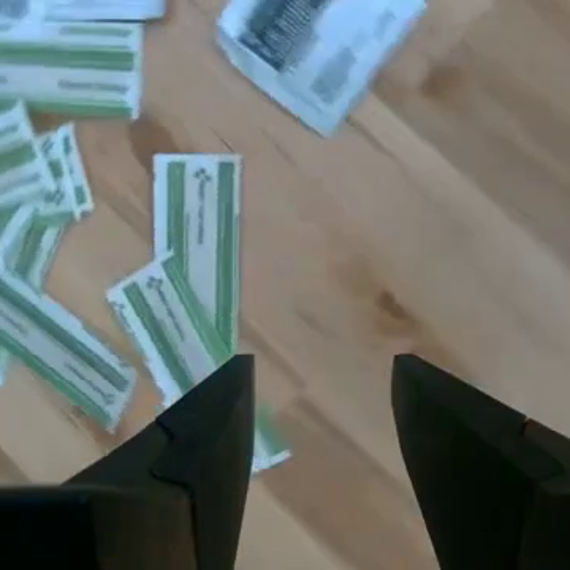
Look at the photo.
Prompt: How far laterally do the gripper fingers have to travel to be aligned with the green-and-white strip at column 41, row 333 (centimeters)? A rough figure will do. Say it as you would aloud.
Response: Eleven centimetres left

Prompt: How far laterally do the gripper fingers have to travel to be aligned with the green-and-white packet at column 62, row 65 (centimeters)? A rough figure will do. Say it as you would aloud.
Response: Ten centimetres left

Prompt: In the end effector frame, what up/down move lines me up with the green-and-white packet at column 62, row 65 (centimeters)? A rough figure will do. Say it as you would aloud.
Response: Seven centimetres up

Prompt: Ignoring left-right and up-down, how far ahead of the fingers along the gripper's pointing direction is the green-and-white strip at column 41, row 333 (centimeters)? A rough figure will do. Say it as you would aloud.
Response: Ten centimetres

